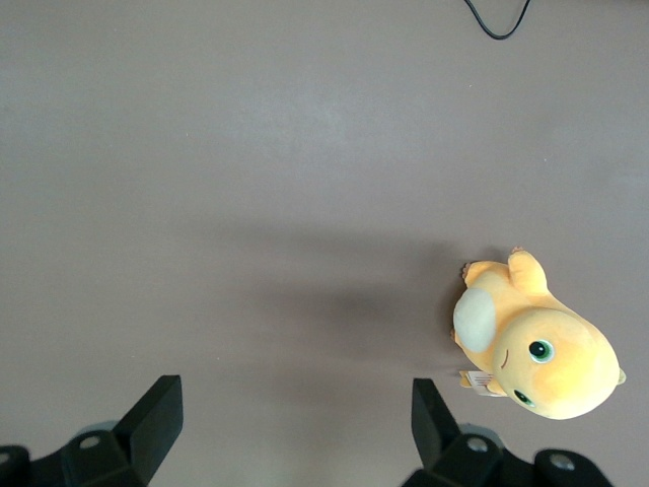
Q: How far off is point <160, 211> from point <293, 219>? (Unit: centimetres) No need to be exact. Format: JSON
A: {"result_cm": 19}
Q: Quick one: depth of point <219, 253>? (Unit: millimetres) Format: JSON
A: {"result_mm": 580}
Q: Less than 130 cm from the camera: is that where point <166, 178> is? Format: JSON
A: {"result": true}
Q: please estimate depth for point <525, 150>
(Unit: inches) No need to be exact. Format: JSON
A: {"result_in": 22}
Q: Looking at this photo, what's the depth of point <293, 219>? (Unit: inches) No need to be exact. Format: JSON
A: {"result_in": 22}
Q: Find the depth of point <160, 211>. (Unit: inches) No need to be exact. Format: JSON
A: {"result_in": 22}
